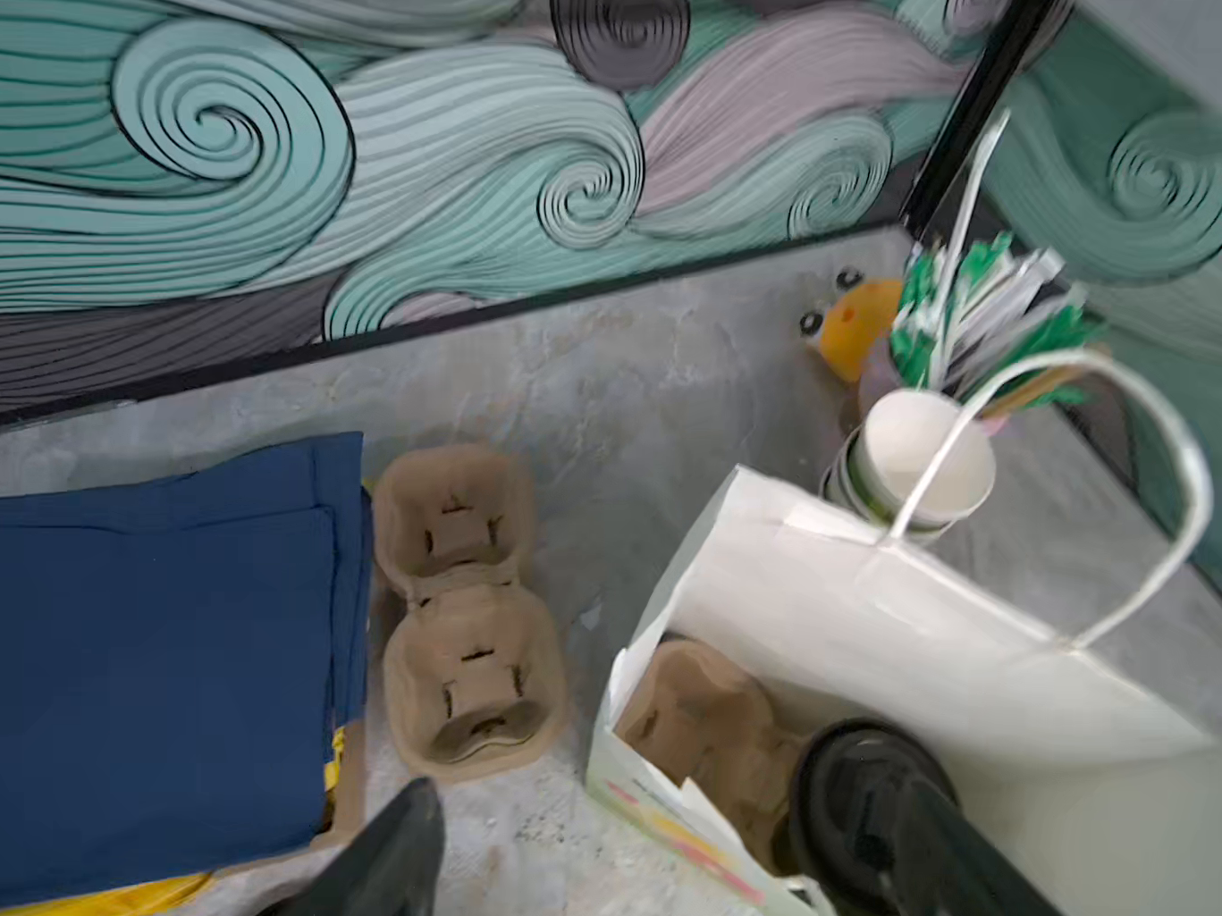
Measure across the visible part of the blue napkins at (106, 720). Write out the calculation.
Real span ≈ 23.4 cm
Opposite edges: (64, 492), (137, 885)
Apparent span = √((137 − 64)² + (885 − 492)²) = 400 px
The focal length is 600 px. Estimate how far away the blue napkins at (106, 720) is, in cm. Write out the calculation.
Distance from the camera = focal length × real span / apparent span = 600 × 23.4 / 400 = 35.1 cm
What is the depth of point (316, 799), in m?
0.347
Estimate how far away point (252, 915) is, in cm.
35.8
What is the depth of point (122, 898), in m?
0.317
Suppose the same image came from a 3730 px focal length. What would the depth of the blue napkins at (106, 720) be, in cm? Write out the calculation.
Distance from the camera = focal length × real span / apparent span = 3730 × 23.4 / 400 = 218.2 cm
